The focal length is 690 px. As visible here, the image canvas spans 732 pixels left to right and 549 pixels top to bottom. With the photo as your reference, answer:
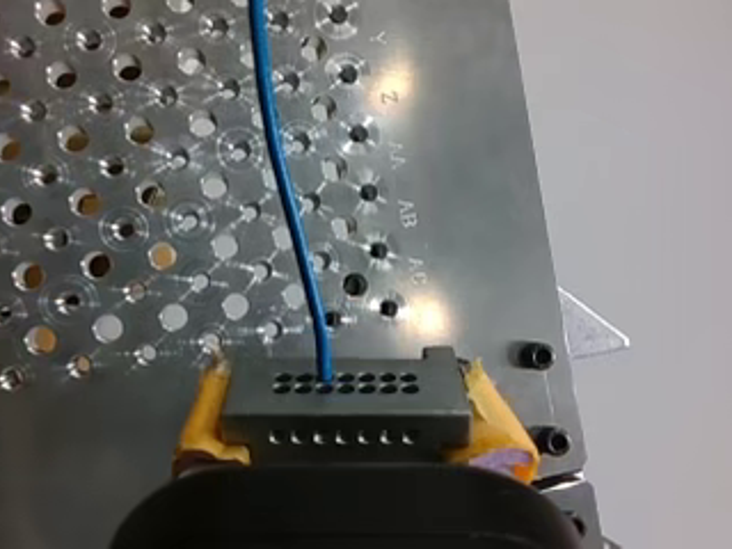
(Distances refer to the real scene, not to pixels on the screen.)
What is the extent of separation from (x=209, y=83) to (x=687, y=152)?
7.43 inches

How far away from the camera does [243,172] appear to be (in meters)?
0.224

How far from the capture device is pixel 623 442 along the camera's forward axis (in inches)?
10.78

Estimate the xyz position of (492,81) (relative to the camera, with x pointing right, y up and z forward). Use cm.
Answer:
(4.4, 6.7, 24.6)

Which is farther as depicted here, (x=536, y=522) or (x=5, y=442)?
(x=5, y=442)

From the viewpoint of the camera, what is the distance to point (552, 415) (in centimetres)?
24.5

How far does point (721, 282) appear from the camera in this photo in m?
0.285

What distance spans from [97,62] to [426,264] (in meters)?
0.125

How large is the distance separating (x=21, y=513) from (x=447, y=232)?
16.3cm

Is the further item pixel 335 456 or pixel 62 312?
pixel 62 312

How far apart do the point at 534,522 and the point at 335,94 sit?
0.181 meters

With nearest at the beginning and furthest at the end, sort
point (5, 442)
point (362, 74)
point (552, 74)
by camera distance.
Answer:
point (5, 442) → point (362, 74) → point (552, 74)

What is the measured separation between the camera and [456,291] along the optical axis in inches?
9.42

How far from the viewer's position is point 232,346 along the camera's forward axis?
22.1cm

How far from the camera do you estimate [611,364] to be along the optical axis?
27.2cm

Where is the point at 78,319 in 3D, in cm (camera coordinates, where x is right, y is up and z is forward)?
(-8.9, -1.4, 21.1)

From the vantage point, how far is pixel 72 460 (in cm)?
20.8

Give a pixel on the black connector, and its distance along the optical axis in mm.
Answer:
(346, 401), 113 mm
